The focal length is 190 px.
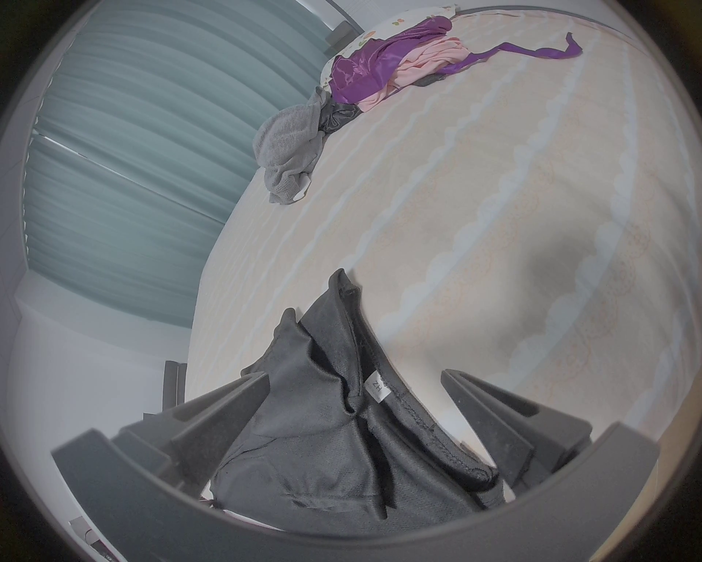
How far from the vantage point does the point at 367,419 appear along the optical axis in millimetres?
111

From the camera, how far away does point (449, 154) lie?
0.467ft

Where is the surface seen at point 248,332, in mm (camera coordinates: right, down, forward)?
(-176, 87, 296)

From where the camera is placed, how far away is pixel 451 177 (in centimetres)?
13.6

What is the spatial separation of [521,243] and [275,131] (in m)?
0.437

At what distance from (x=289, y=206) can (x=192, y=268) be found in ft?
6.037

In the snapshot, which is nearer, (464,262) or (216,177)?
(464,262)

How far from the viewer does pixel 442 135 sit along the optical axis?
15.3 cm

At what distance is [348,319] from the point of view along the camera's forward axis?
5.75 inches

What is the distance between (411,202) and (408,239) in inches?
1.48

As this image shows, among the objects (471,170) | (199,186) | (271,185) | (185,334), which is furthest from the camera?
(185,334)

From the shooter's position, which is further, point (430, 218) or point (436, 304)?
point (430, 218)

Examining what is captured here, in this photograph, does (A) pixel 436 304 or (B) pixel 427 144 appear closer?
(A) pixel 436 304

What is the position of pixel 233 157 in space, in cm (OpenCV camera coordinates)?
(-85.9, -90.8, 110.3)

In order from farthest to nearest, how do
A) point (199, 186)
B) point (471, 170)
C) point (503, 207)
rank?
point (199, 186)
point (471, 170)
point (503, 207)

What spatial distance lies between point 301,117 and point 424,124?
28.1cm

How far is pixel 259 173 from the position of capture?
0.832 meters

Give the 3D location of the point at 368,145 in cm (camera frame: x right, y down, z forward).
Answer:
(2.6, -19.5, 23.6)

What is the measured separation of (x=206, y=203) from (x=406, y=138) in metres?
1.659

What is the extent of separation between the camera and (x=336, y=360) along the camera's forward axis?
0.463 ft

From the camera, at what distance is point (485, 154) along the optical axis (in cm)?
11.8

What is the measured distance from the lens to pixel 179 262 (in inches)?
55.42

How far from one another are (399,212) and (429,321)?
99 millimetres
